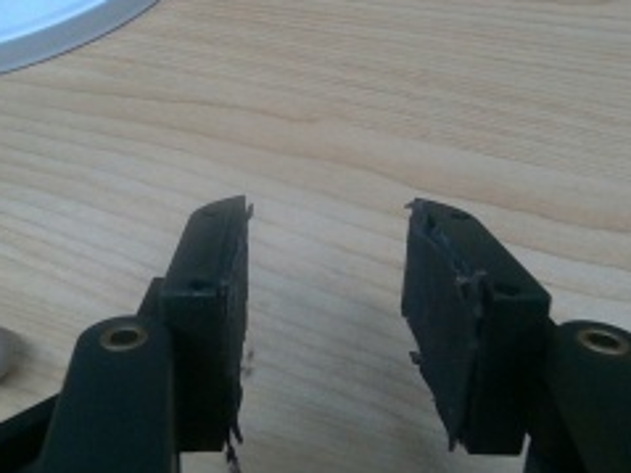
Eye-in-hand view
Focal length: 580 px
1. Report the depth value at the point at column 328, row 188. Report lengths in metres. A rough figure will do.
The point at column 328, row 188 sits about 0.17 m away.
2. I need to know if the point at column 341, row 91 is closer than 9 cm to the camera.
no
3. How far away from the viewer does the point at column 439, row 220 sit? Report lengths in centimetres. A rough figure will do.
About 9 cm from the camera.
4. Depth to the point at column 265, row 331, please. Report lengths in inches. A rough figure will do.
Maybe 6 in.
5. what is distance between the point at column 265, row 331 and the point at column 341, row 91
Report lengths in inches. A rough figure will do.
It's about 4 in.
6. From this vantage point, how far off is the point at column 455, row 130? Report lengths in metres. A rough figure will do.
0.18 m.
